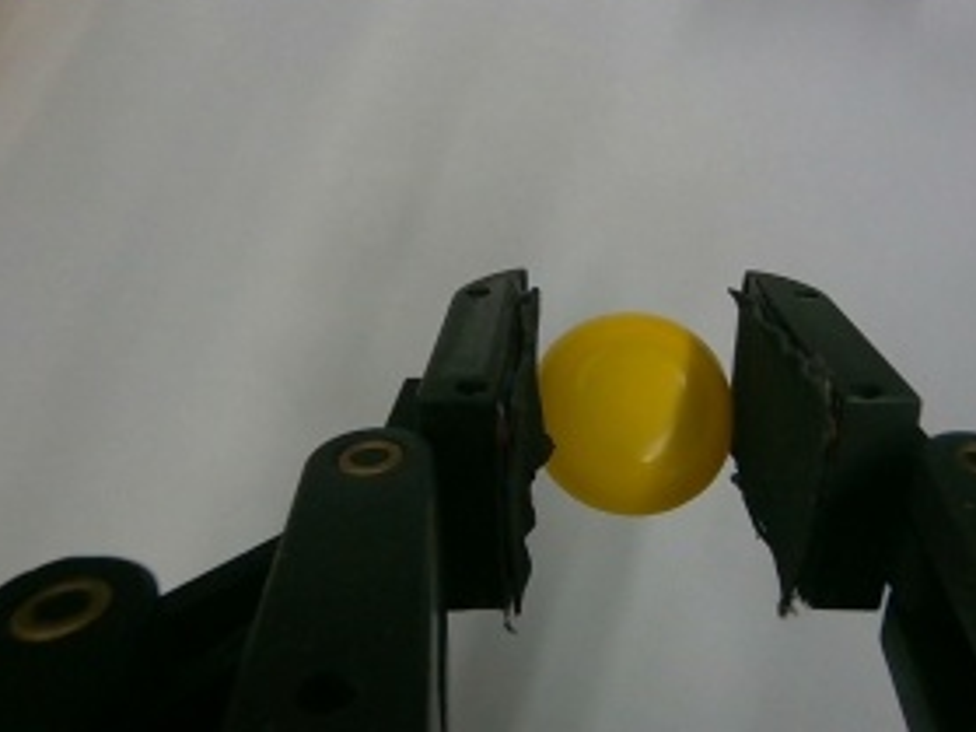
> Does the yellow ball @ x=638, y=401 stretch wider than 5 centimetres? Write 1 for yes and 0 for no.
0
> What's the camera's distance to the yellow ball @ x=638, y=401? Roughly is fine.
~9 centimetres
